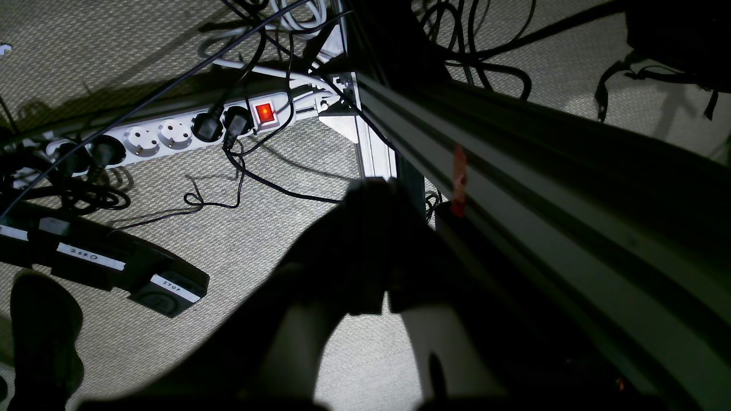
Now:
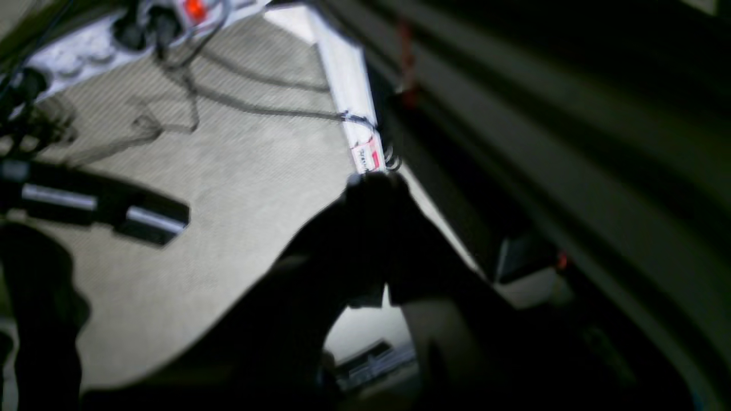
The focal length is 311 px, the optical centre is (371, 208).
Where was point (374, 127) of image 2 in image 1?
hidden
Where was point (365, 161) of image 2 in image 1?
hidden
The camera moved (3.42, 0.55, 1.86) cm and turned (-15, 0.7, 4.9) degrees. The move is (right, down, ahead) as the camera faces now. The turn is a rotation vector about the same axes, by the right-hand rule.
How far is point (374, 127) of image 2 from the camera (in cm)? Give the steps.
In image 1: hidden, so can't triangulate
Depth ≈ 58.0 cm
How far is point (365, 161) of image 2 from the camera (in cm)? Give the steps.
In image 1: hidden, so can't triangulate
Depth ≈ 62.9 cm
